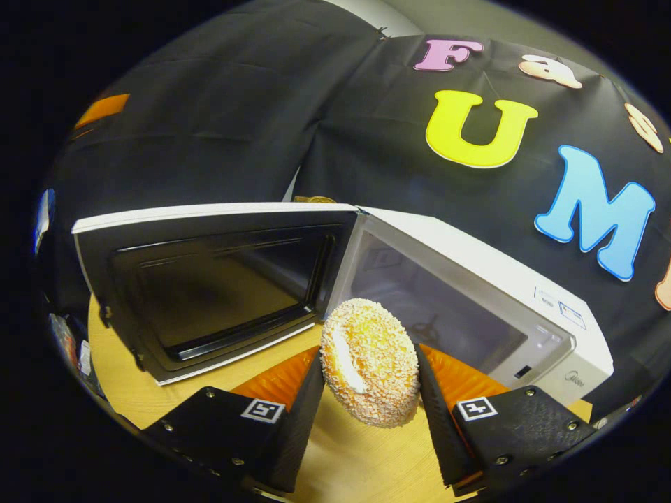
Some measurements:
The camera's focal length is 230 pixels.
From the camera's viewpoint, is the round orange bun closer in than point column 298, row 112? Yes or no?
Answer: yes
Point column 487, row 154 — depth (cm)? Answer in a sentence.
Answer: The camera sees point column 487, row 154 at a depth of 45.6 cm.
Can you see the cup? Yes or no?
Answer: no
Quick check: how far is point column 205, row 257 from point column 465, row 178 (cm)? Answer in a sentence.
Answer: Taking depth into account, point column 205, row 257 and point column 465, row 178 are 63.3 cm apart.
